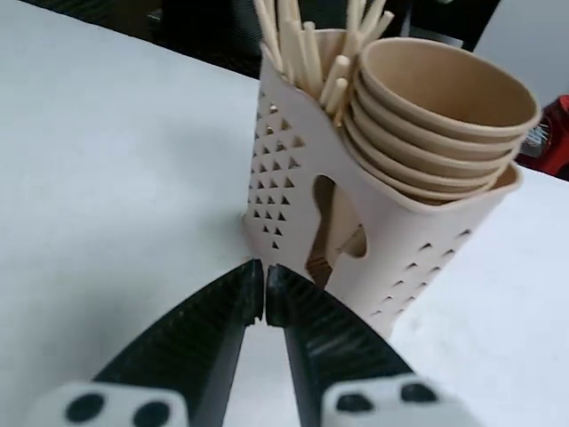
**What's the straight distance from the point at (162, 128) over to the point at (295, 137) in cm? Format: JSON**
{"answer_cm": 24.7}

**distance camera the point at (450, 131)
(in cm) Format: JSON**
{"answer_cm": 13.7}

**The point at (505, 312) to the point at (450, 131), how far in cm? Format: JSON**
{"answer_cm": 24.1}

